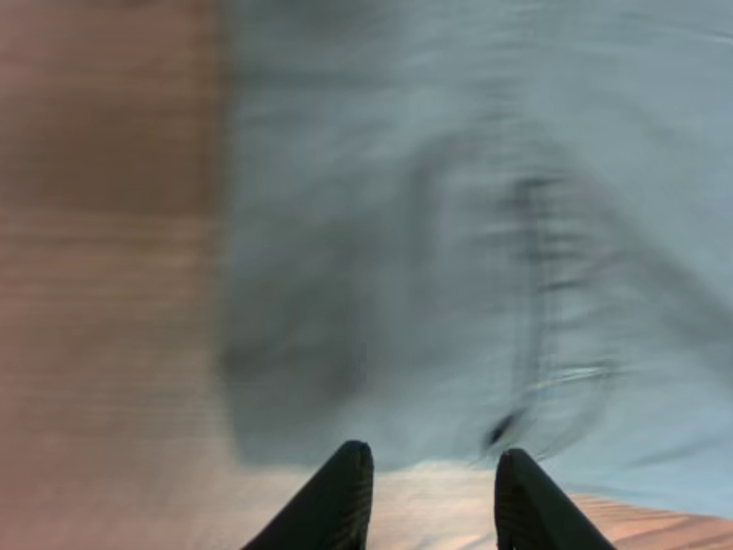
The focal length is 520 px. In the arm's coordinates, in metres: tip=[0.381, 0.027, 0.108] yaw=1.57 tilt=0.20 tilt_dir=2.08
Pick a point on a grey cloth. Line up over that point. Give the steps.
Grey cloth: pixel (585, 199)
Spot straight below the gripper: (385, 267)
Offset right in the image ≈ 0.081 m
Offset up in the image ≈ 0.025 m
Image right, in the arm's axes = (cos(yaw), sin(yaw)) = (cos(1.57), sin(1.57)) = (0.001, 1.000)
Image up, in the arm's axes = (-sin(yaw), cos(yaw)) = (-1.000, 0.001)
Move = offset right * image right + offset up * image up = 0.081 * (0.001, 1.000) + 0.025 * (-1.000, 0.001) = (-0.025, 0.081) m
New position = tip + move = (0.381, 0.027) + (-0.025, 0.081) = (0.356, 0.108) m
Length of the move = sqrt((-0.025)^2 + 0.081^2) = 0.085 m
Lined up before moving (within 0.02 m)? 0.085 >= 0.02, so no
